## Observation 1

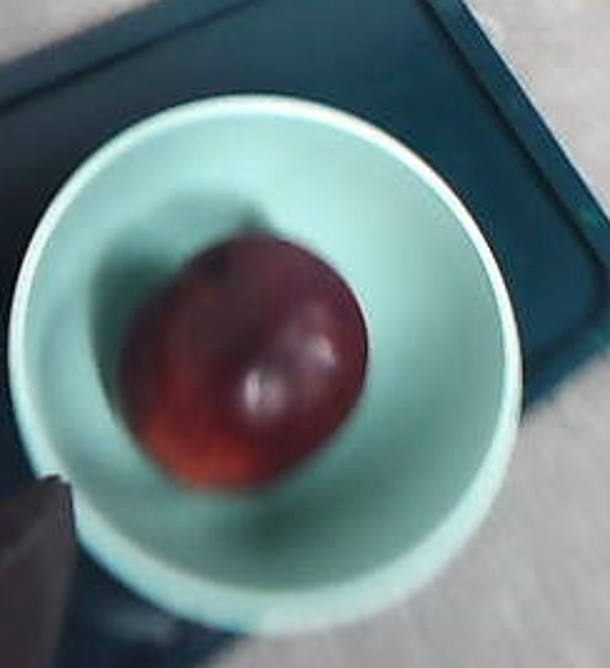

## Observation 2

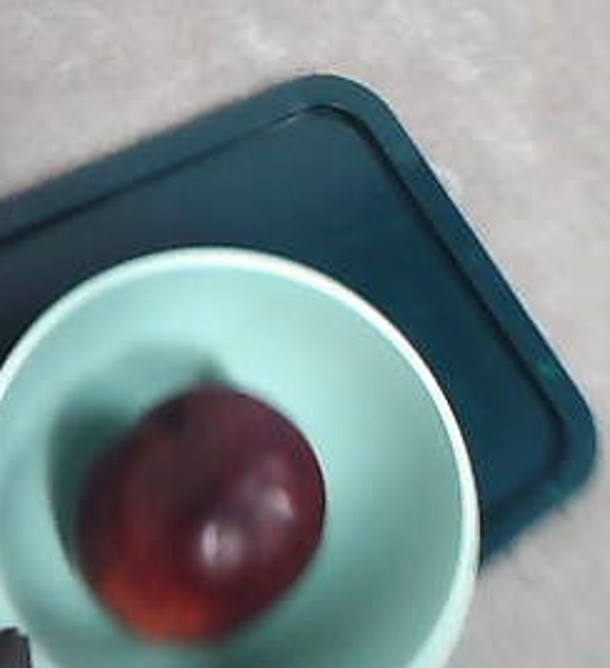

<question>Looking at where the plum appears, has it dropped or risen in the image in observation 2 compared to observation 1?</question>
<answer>dropped</answer>
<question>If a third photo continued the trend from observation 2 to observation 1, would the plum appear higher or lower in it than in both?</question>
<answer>higher</answer>
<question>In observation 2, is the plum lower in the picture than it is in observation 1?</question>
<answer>yes</answer>
